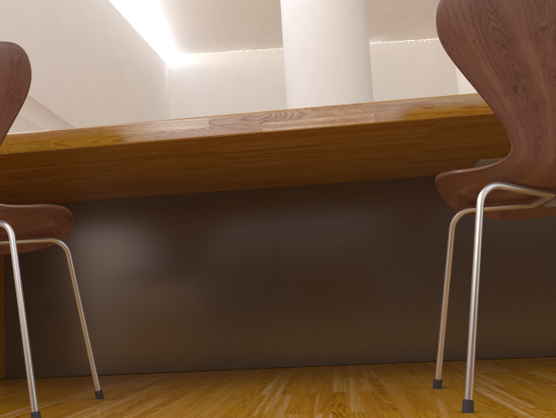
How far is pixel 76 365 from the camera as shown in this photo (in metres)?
2.35

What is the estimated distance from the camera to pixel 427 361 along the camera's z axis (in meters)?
2.29

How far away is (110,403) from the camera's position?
151 centimetres

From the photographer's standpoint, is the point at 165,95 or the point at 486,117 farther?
the point at 165,95

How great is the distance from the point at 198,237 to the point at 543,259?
104 centimetres

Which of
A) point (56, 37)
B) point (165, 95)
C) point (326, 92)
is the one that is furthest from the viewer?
point (165, 95)

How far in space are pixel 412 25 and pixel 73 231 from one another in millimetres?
6027

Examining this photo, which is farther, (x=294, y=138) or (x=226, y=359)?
(x=226, y=359)

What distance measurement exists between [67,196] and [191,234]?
41 cm

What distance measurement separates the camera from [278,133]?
65.9 inches

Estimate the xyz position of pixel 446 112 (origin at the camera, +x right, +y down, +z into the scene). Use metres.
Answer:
(0.36, -0.21, 1.63)

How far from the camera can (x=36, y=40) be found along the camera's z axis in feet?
14.4

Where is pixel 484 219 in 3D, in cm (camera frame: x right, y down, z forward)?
(62, 3, 232)

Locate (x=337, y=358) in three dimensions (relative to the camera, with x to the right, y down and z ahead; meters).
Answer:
(0.18, 0.45, 2.29)

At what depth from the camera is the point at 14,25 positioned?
4.06 metres

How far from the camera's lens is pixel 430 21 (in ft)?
25.1

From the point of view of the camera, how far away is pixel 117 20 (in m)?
6.27

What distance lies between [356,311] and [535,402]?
1.06 meters

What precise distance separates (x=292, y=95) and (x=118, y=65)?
2.95m

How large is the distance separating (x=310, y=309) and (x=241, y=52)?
6290mm

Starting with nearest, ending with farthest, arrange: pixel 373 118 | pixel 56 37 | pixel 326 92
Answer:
pixel 373 118, pixel 326 92, pixel 56 37

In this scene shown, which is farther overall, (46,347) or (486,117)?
(46,347)

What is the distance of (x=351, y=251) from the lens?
91.8 inches
